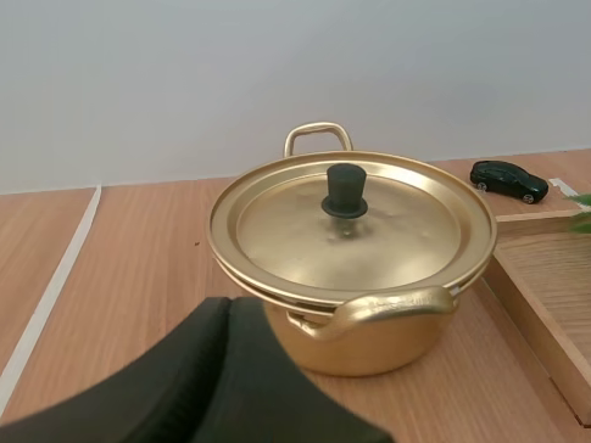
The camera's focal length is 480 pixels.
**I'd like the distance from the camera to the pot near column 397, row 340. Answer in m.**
about 0.253m

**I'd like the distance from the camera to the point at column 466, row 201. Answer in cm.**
about 30.1cm

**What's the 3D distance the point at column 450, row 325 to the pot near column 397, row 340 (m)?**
about 0.078m

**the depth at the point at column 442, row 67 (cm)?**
about 46.1cm

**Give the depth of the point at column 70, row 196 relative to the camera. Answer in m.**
about 0.475m

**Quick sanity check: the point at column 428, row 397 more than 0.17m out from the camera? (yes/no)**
yes

